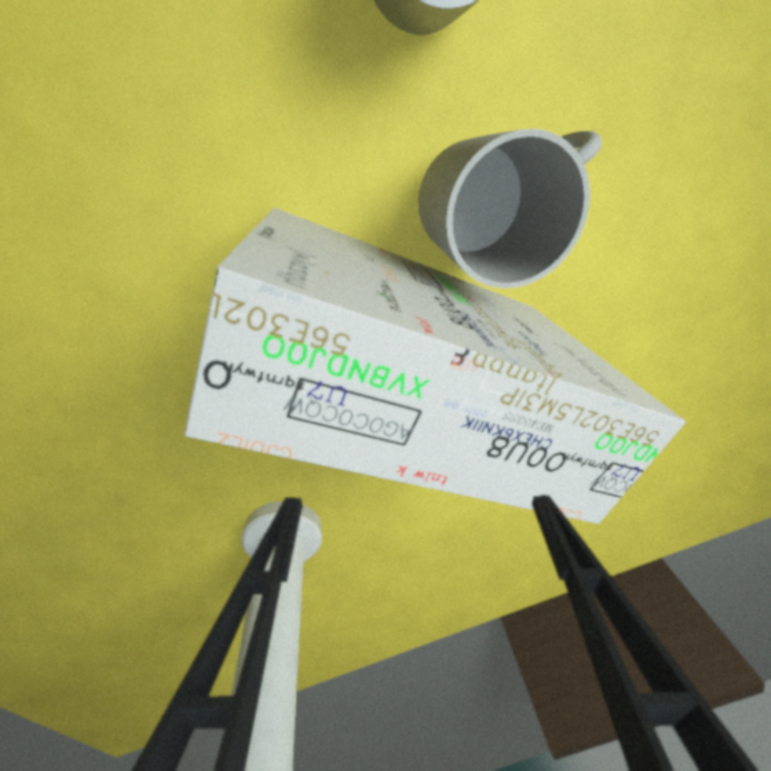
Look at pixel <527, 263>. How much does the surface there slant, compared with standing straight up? 0 degrees
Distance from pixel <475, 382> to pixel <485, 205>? 200mm
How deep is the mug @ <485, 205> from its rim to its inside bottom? 90mm
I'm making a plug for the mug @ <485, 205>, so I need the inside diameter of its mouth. 81mm
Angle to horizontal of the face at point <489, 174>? 0 degrees
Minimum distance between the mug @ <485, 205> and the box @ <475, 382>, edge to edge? 16mm
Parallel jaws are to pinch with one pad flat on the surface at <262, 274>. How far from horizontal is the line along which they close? 1 degree
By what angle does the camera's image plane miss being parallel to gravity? 59 degrees
